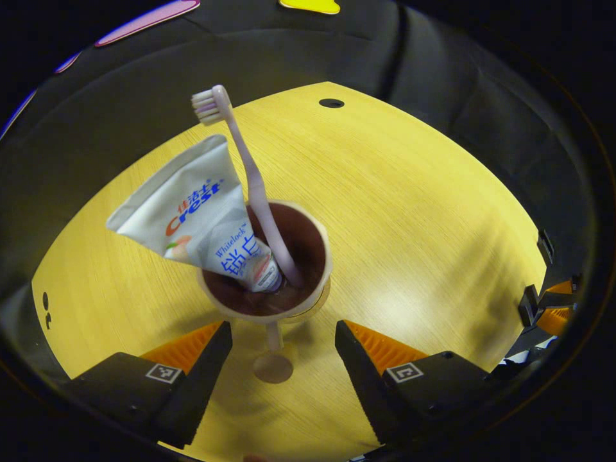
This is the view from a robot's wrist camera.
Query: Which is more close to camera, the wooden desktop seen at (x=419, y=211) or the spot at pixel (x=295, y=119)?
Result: the wooden desktop seen at (x=419, y=211)
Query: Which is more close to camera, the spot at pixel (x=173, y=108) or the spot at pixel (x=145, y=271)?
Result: the spot at pixel (x=145, y=271)
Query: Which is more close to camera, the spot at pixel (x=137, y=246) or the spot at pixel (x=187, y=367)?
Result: the spot at pixel (x=187, y=367)
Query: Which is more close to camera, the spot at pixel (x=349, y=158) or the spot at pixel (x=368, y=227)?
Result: the spot at pixel (x=368, y=227)
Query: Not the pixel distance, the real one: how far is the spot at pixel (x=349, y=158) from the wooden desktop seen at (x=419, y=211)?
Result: 5.3 in
